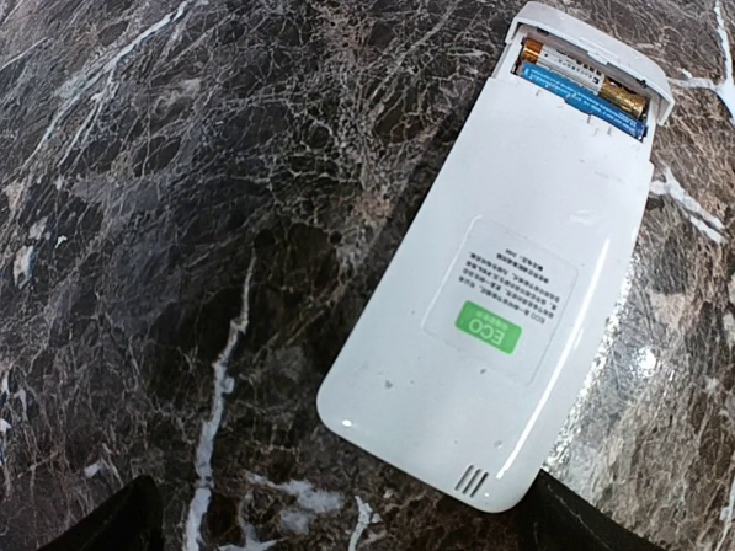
- How far ahead of the fingertips is the blue battery at (575, 95), measured along the gripper's pointing direction in cm?
- 5.0 centimetres.
- Relative to the gripper's current aim, how far over and up or down is the blue battery at (575, 95) in cm?
- Right: 6.7 centimetres / up: 9.5 centimetres.
